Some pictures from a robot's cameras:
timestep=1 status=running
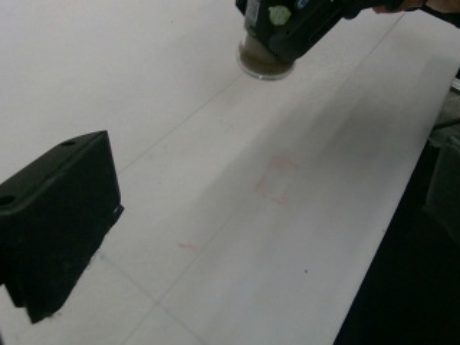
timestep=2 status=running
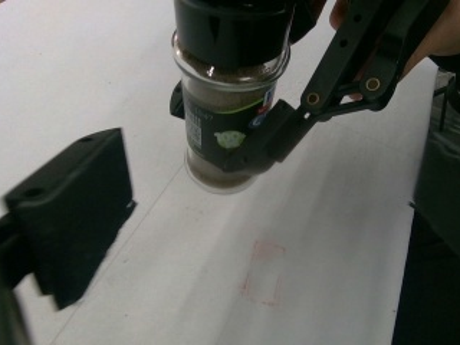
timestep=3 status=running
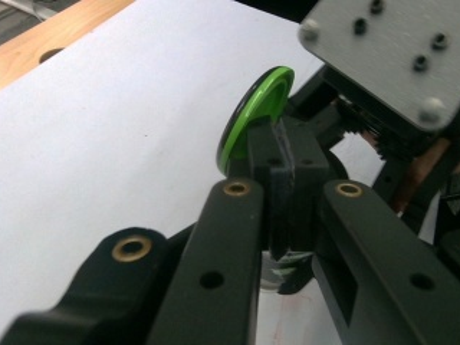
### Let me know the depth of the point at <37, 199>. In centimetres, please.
approximately 30.2cm

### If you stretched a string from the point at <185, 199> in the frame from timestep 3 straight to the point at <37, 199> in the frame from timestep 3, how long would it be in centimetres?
approximately 13.5cm

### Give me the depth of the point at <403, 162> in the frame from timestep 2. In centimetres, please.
approximately 29.3cm

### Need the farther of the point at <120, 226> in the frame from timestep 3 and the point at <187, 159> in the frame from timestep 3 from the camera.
the point at <187, 159> in the frame from timestep 3

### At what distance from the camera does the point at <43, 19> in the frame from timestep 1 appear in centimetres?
approximately 34.8cm

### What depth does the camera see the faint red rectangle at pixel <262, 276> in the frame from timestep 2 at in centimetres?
approximately 22.7cm

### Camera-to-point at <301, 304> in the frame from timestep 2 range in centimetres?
approximately 21.8cm

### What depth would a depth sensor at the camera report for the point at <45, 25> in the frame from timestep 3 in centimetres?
approximately 50.6cm

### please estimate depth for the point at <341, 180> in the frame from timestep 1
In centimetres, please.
approximately 27.5cm

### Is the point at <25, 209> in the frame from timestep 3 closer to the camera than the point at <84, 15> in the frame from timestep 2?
yes

